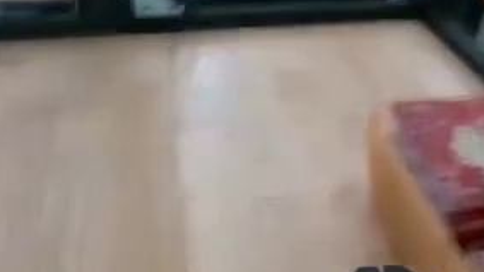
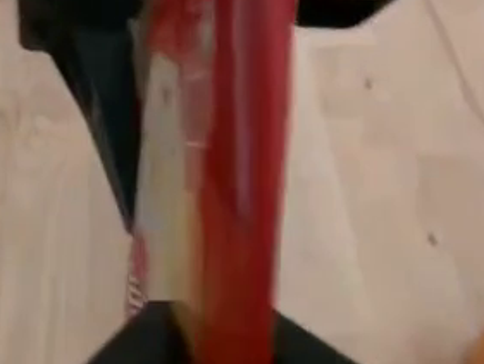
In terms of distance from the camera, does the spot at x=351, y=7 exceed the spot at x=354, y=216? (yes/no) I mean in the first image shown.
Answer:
Yes
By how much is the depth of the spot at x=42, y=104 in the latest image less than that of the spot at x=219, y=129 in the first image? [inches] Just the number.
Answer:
5.0
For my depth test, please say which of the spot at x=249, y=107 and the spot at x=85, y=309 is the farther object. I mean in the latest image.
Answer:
spot at x=85, y=309
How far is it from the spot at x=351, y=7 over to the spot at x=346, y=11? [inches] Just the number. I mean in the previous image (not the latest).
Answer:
0.3
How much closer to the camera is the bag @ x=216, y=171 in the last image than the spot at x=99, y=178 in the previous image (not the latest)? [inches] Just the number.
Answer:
13.3
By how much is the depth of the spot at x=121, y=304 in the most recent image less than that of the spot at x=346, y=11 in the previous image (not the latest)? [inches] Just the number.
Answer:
15.3
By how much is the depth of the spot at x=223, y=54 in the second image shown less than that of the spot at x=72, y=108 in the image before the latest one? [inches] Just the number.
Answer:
16.8
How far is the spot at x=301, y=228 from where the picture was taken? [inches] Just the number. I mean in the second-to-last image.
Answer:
14.3
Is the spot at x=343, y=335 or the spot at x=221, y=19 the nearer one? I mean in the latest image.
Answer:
spot at x=221, y=19
